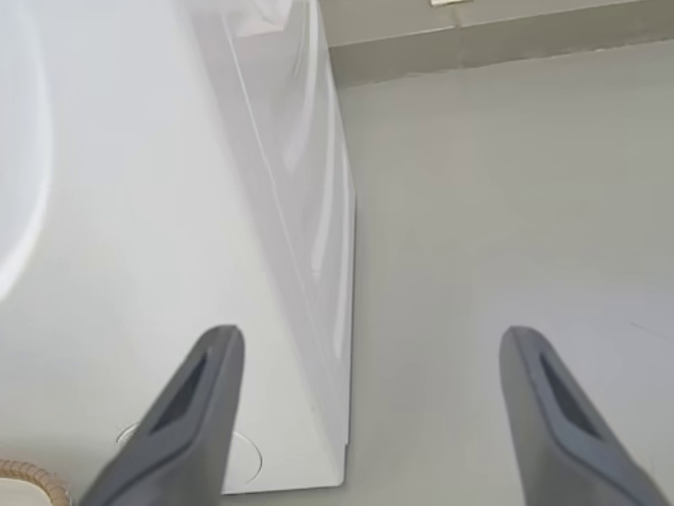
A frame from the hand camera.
what's the real distance the surface at (85, 21) to the surface at (57, 294)
Roughly is fine.
Answer: 17 centimeters.
Is the surface at (57, 294) further back in the scene than the surface at (85, 21)?
Answer: Yes.
How far is the surface at (427, 314) located from the surface at (383, 200)? Roughly is fine.
Answer: 20 centimeters.
I need the actual distance from the surface at (387, 159) to the surface at (529, 56), not the on-screen one. Roughly is fine.
Answer: 30 centimeters.
